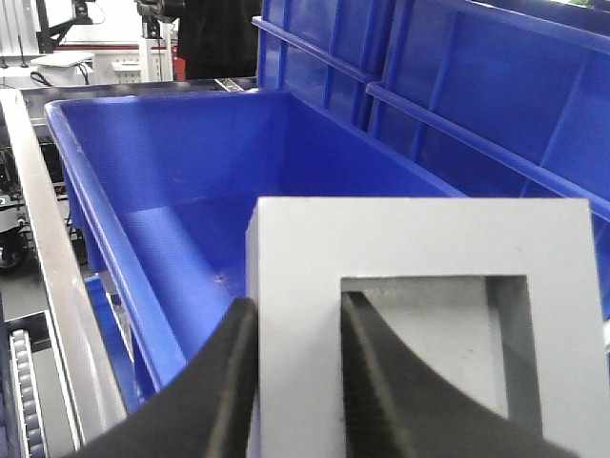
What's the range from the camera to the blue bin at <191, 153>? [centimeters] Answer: Around 66.9 centimeters.
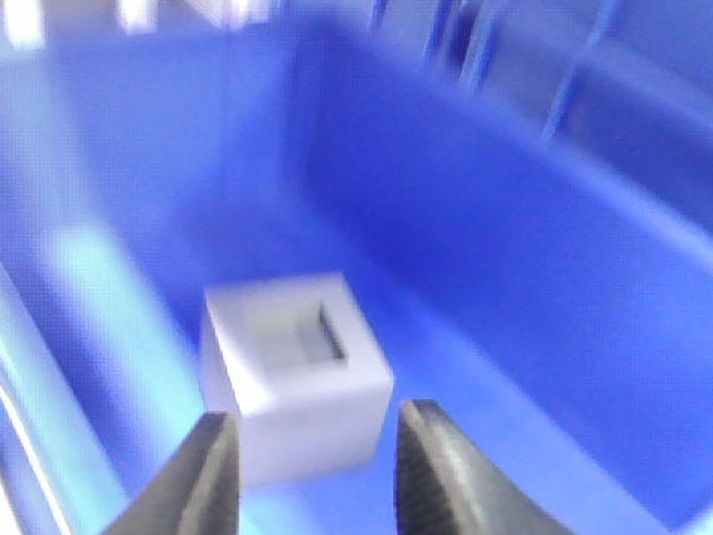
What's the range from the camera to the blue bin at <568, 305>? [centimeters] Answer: Around 44.5 centimeters.
